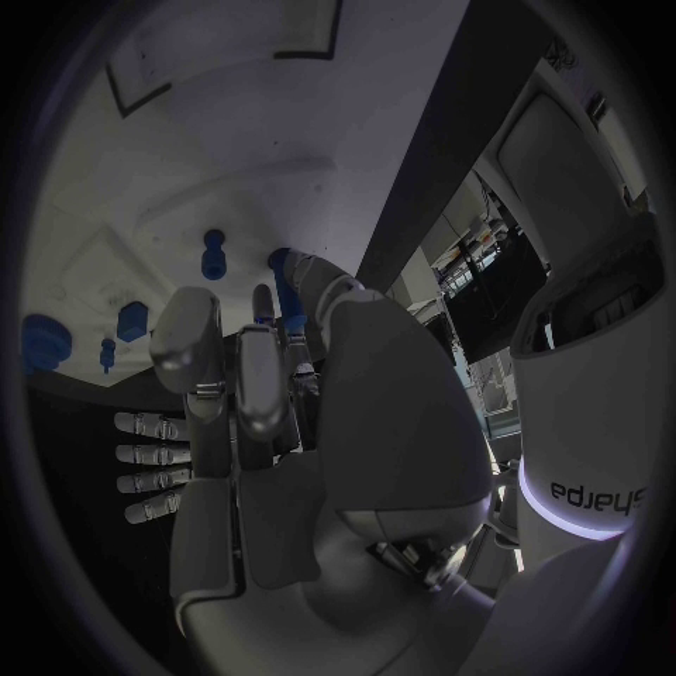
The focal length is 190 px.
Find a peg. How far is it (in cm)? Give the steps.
Pixel: (214, 254)
Edge pixels: (214, 228), (214, 280)
Size in pixels = 280 - 228 = 52 px
Physical size: about 2.4 cm
Distance = focal length * physical size / size in pixels = 190 * 2.4 / 52 = 8.8 cm
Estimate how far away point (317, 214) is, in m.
0.111
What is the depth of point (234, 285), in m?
0.134
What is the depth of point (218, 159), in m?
0.061
